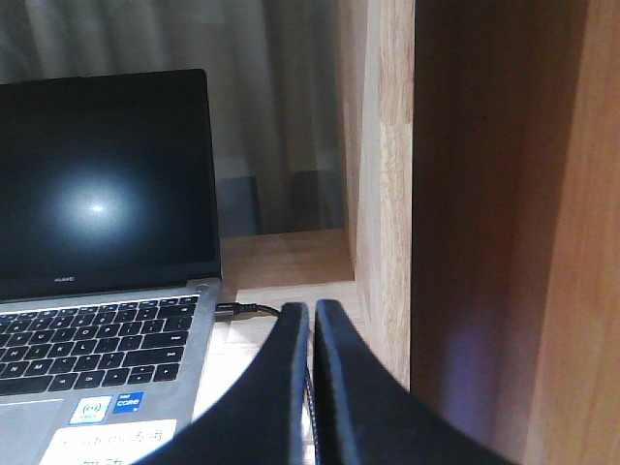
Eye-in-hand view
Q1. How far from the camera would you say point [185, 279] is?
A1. About 18.9 inches

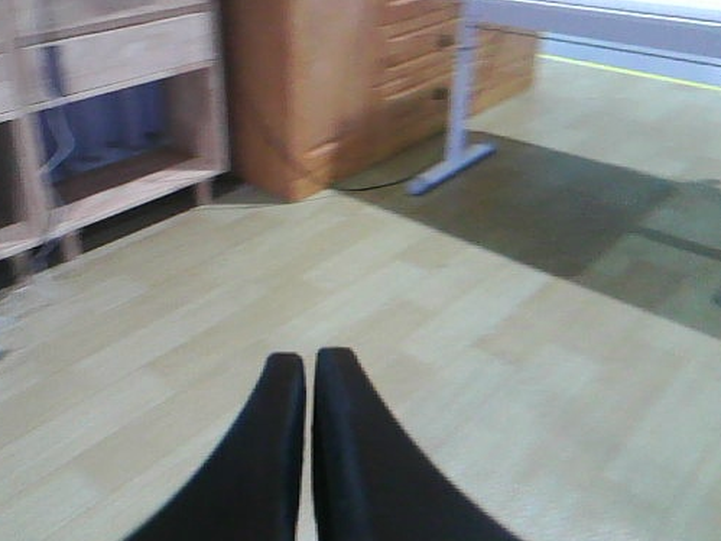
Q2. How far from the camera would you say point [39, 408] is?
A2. About 56.6 inches

